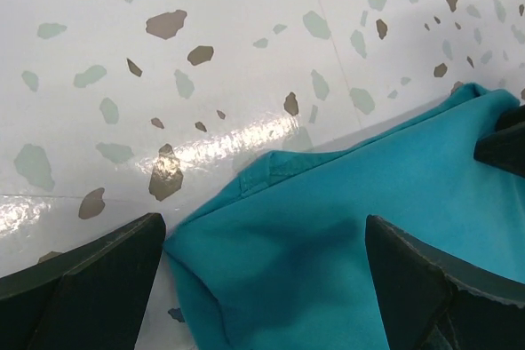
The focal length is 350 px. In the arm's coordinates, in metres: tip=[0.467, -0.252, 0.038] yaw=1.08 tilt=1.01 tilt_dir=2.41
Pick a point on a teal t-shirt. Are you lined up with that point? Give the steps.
Teal t-shirt: pixel (270, 264)
Where the gripper would land, going straight down: (258, 222)
Error right in the image ≈ 0.008 m
Error up in the image ≈ -0.019 m
Image right, in the arm's axes = (cos(yaw), sin(yaw)) = (cos(1.08), sin(1.08)) = (0.471, 0.882)
Image up, in the arm's axes = (-sin(yaw), cos(yaw)) = (-0.882, 0.471)
Move = error right × image right + error up × image up = 0.008 × (0.471, 0.882) + (-0.019) × (-0.882, 0.471) = (0.021, -0.002) m
Goal = tip + move = (0.467, -0.252) + (0.021, -0.002) = (0.488, -0.254) m
Distance to move = √(0.021² + (-0.002)²) = 0.021 m
Lined up (within 0.02 m)? 0.021 ≥ 0.02, so no
